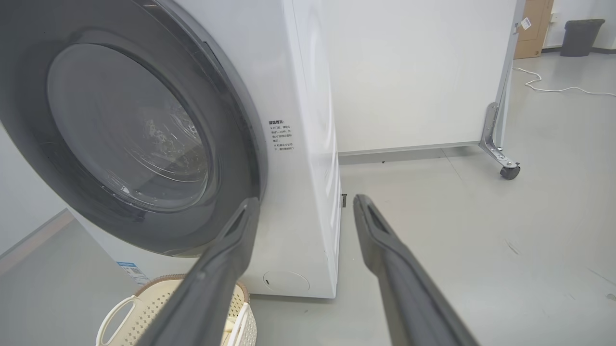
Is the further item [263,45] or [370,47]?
[370,47]

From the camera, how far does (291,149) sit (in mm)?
343

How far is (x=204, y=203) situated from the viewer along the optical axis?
16.16 inches

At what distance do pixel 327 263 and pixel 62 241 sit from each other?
1201 millimetres

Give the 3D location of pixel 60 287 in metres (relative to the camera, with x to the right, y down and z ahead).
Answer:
(-0.819, 0.385, 0.751)

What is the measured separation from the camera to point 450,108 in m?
0.879

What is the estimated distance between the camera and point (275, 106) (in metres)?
0.313

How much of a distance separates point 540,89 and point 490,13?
3.831 ft

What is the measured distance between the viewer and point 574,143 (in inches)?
35.81

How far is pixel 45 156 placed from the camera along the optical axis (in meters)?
0.412

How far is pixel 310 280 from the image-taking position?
1.685 ft

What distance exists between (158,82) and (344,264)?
0.582 meters

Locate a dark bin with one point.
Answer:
(579, 36)

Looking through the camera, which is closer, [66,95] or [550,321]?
[66,95]

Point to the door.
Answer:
(29,135)

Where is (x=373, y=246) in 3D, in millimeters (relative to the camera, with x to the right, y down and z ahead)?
(23, 26, 84)

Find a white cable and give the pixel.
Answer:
[553,90]

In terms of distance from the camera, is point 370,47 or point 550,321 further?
point 370,47

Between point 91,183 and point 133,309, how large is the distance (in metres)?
0.280

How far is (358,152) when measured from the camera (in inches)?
39.82
